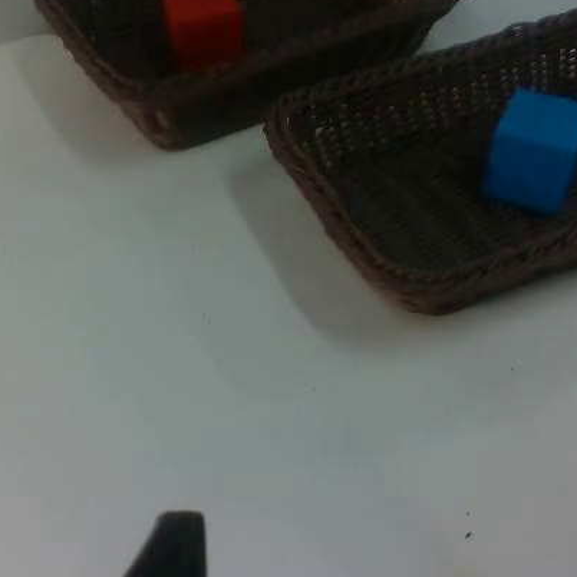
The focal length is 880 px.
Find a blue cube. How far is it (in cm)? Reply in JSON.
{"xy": [541, 134], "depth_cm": 52.5}
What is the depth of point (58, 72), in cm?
70.8
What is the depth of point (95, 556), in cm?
43.0
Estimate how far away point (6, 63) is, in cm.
71.9
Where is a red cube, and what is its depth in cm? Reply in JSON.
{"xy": [203, 7], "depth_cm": 62.5}
